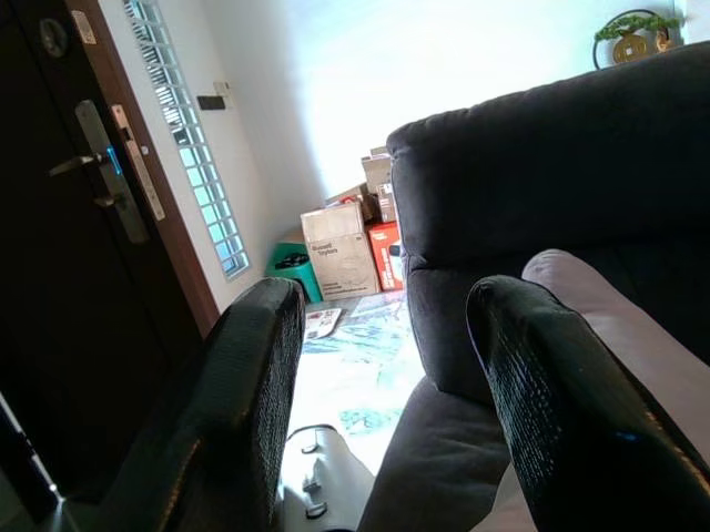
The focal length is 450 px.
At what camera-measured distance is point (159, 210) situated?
2.889ft

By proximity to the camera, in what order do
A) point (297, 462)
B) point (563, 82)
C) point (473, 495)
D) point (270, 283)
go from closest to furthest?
1. point (270, 283)
2. point (473, 495)
3. point (563, 82)
4. point (297, 462)

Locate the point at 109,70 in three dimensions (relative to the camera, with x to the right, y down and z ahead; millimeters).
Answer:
(-447, -345, 804)

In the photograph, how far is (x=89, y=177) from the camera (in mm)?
872

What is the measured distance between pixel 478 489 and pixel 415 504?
6.8 cm

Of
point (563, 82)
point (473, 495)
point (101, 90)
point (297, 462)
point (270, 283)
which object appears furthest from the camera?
point (297, 462)

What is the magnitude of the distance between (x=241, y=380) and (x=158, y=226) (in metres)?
0.91

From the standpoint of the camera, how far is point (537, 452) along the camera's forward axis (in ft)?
0.23

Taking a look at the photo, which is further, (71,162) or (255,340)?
(71,162)

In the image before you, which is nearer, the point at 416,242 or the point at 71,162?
the point at 416,242

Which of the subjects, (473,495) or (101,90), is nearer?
(473,495)

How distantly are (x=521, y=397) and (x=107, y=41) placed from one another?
98.4 centimetres

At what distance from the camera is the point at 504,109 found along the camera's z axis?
58.0 centimetres

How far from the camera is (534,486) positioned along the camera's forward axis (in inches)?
2.79

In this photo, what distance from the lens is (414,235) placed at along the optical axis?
64.3cm

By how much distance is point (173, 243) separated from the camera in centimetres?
90.9

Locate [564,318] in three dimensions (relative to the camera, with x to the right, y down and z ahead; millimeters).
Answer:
(34, 10, 73)

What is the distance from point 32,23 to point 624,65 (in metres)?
0.94

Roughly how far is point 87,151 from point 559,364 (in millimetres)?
970

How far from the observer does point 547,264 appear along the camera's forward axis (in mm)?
435

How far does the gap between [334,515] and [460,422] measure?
1.569ft

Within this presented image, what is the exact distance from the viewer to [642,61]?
0.53m

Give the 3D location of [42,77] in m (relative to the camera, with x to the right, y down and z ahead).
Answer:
(-0.575, -0.337, 0.816)
